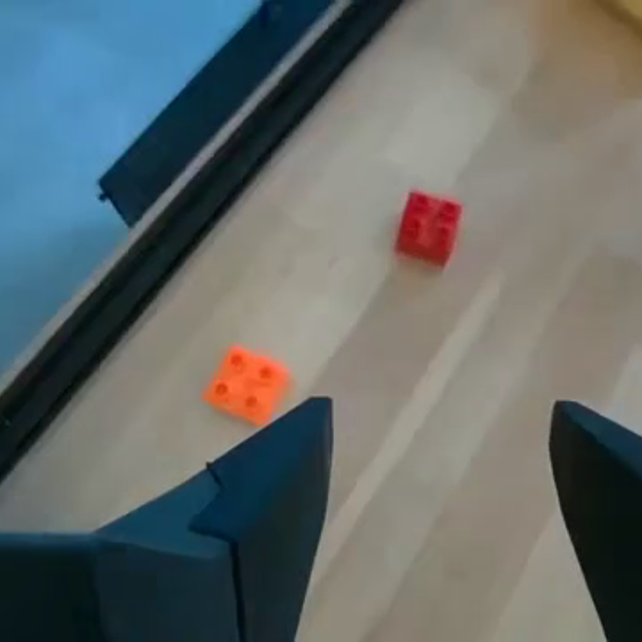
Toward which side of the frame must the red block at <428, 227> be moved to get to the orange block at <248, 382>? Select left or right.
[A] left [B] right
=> A
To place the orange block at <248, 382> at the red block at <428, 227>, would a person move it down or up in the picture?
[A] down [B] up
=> B
